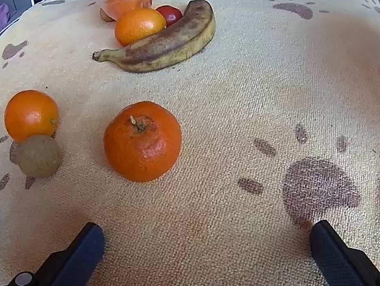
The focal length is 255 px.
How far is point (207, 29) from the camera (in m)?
0.187
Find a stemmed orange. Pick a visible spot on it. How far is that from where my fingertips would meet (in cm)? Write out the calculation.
Where the fingertips would meet: at (207, 224), depth: about 12.9 cm
Stemmed orange: at (142, 141), depth: about 11.1 cm
Forward = object depth - fingertip depth = 11.1 - 12.9 = -1.8 cm
Right of the fingertips: about -2.9 cm
Down from the fingertips: about -4.2 cm
Distance = sqrt(forward^2 + right^2 + down^2) = sqrt((-1.8)^2 + (-2.9)^2 + (-4.2)^2) = 5.4 cm
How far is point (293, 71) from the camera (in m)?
0.180
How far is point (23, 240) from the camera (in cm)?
11.0
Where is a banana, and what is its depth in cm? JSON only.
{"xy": [162, 44], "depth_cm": 17.0}
